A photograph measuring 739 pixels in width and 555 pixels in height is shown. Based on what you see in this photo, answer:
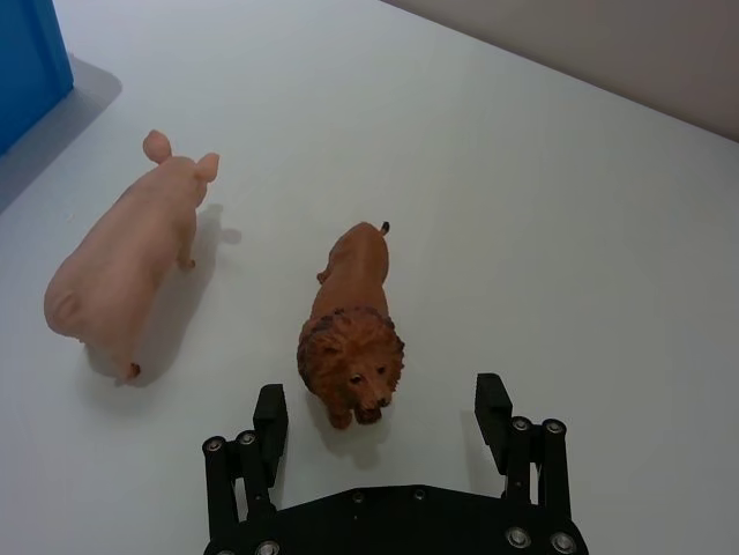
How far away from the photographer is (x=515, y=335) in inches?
8.71

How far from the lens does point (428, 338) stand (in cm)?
21.0

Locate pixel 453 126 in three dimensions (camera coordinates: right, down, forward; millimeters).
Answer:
(58, -102, 306)

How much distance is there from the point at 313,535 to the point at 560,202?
252 millimetres

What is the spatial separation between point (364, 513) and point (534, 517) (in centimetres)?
4.0

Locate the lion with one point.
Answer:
(353, 330)

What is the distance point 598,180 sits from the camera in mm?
309

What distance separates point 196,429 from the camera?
0.539ft

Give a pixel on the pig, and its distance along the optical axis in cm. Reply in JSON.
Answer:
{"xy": [120, 272], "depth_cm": 14.2}

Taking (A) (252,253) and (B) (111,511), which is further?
(A) (252,253)

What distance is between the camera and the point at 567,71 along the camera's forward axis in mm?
407

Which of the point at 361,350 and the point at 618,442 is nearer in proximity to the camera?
the point at 361,350

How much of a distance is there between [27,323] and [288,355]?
0.10m

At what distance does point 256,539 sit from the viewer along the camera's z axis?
0.10 m

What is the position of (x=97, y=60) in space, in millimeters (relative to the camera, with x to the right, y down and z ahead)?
(-155, -125, 259)

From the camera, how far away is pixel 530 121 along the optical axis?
333 mm

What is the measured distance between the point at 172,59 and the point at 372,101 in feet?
0.41

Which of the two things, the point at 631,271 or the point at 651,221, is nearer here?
the point at 631,271

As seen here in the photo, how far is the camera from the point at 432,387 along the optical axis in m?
0.20
